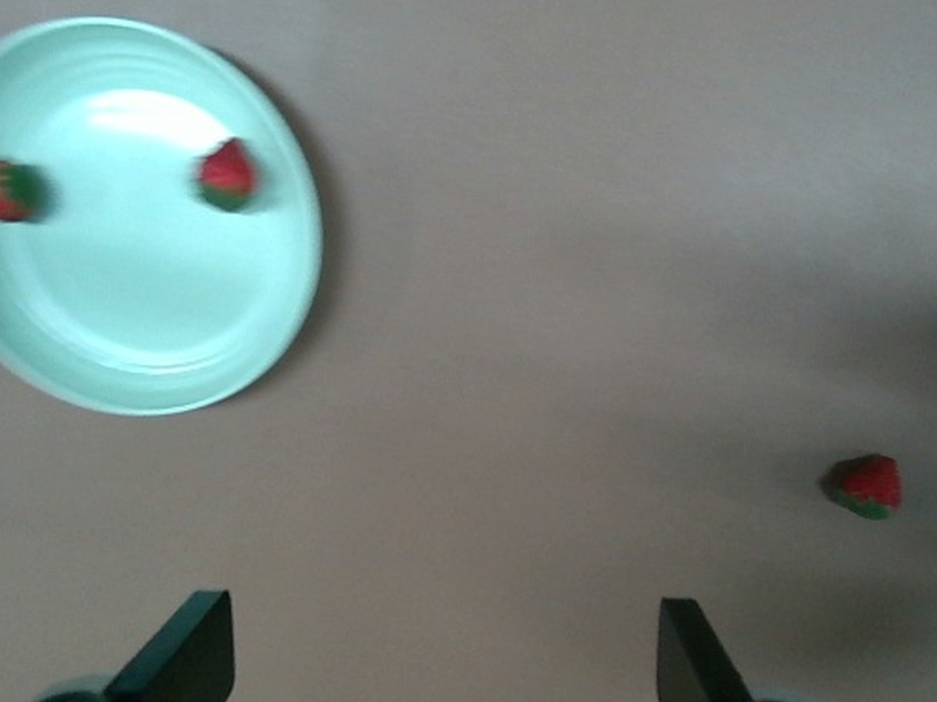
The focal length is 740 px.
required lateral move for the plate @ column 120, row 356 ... left
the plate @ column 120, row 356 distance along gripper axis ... 246 mm
